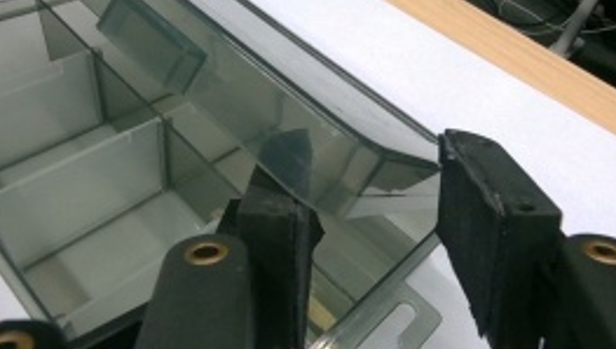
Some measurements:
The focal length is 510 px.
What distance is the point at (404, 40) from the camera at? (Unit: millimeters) around 318 mm
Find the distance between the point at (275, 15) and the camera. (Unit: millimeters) around 315 mm
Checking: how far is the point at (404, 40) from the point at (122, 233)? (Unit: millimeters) around 207 mm
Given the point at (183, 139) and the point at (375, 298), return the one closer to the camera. the point at (375, 298)
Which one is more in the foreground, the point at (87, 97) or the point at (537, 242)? the point at (537, 242)
